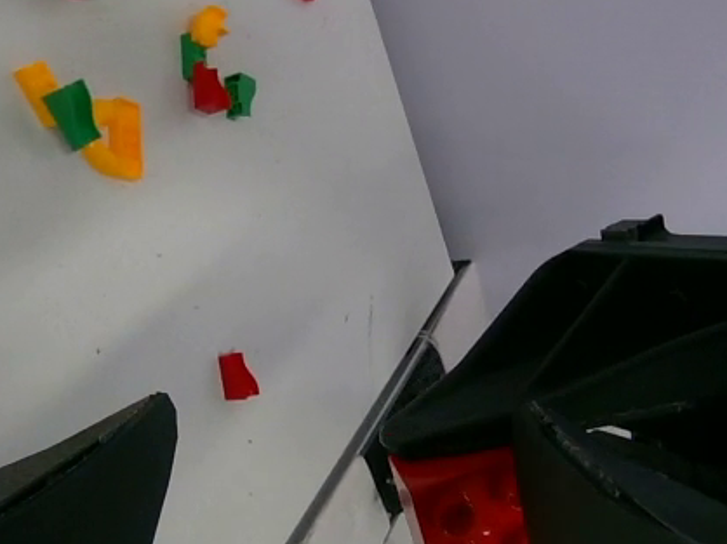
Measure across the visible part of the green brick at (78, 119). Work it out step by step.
Actual size ≈ 3.1 cm
Edge pixels: (62, 87), (90, 143)
Size in pixels = √((90 − 62)² + (143 − 87)²) = 63 px
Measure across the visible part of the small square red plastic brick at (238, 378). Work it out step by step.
Actual size ≈ 3.2 cm
Edge pixels: (233, 354), (243, 398)
Size in pixels = √((243 − 233)² + (398 − 354)²) = 45 px
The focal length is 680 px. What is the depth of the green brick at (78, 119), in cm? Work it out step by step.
Distance from the camera = focal length × actual size / size in pixels = 680 × 3.1 / 63 = 33.5 cm
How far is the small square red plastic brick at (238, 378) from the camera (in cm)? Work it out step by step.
Distance from the camera = focal length × actual size / size in pixels = 680 × 3.2 / 45 = 48.4 cm
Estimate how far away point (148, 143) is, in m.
0.433
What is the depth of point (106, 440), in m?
0.114
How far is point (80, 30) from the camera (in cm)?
39.5
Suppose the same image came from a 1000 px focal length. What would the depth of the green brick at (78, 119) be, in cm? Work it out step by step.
Distance from the camera = focal length × actual size / size in pixels = 1000 × 3.1 / 63 = 49.2 cm
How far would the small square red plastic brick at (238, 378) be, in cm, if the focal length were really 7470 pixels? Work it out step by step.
Distance from the camera = focal length × actual size / size in pixels = 7470 × 3.2 / 45 = 531.2 cm
